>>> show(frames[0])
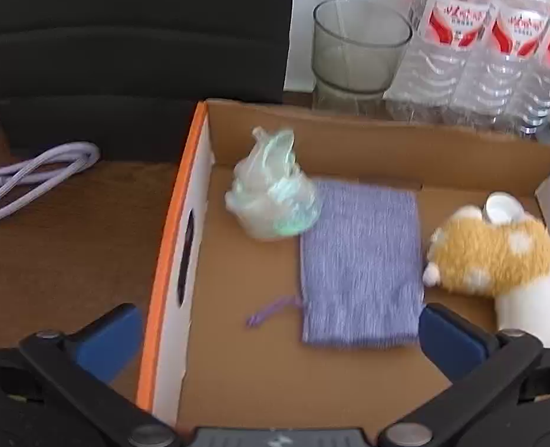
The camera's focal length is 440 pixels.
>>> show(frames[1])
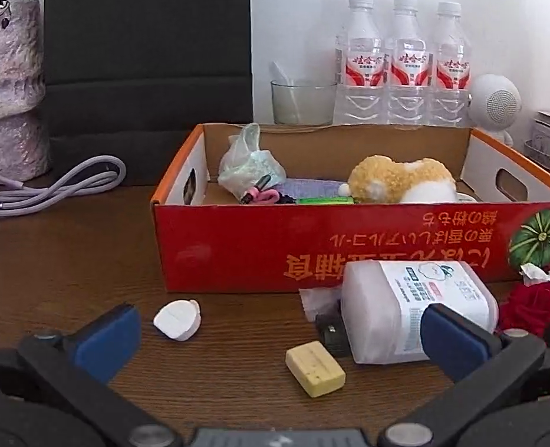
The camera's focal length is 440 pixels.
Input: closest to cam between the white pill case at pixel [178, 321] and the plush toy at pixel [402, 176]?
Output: white pill case
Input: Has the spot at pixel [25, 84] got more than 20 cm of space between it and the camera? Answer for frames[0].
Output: yes
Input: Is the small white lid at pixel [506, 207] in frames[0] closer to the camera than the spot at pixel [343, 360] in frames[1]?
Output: no
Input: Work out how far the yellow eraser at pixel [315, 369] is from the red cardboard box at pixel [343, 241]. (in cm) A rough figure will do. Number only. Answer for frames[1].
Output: 10
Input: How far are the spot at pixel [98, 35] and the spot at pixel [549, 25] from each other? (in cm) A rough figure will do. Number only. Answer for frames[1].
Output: 65
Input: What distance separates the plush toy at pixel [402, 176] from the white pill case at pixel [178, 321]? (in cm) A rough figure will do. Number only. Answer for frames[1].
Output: 24
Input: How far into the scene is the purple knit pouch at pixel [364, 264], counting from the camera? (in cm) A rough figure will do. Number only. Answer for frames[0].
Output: 31
